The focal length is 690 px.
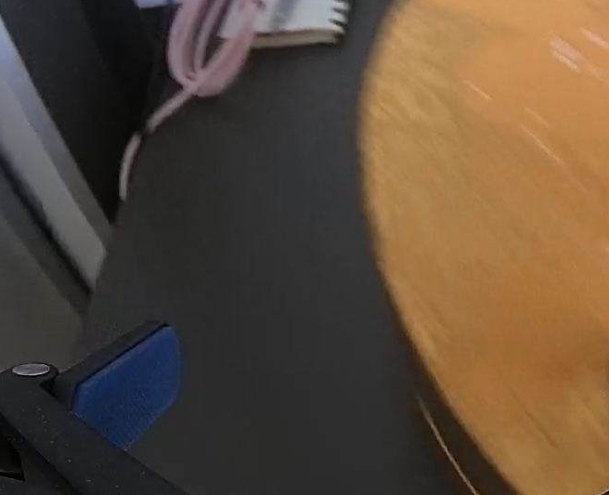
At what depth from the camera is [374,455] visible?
9.75 inches

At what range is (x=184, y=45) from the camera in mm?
418

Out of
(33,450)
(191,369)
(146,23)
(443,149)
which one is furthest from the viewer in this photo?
(146,23)

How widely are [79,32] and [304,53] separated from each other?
0.152 meters

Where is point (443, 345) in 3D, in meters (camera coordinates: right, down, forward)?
(0.032, 0.023, 0.160)

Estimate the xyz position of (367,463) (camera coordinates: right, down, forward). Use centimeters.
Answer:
(2.1, 8.0, 24.7)

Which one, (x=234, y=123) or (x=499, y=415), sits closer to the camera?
(x=499, y=415)

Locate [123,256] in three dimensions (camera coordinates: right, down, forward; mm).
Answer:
(-90, 6, 339)

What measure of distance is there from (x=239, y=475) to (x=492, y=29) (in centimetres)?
18.6

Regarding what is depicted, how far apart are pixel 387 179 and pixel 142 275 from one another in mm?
175

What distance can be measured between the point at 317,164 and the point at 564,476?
0.771 ft

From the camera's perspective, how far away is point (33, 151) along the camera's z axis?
406 mm

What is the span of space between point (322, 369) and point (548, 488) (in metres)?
0.147

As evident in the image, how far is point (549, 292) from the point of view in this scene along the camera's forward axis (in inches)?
6.30

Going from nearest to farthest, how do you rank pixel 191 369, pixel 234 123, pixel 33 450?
1. pixel 33 450
2. pixel 191 369
3. pixel 234 123

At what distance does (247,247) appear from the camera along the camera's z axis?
0.325 meters

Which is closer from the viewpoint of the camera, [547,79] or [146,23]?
[547,79]

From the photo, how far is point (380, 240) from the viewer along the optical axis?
0.181 meters

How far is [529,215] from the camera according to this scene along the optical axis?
17.3 cm

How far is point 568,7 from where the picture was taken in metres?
0.216

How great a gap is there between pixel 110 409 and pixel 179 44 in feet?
1.123

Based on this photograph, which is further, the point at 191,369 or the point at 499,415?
the point at 191,369

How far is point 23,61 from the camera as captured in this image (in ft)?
1.206
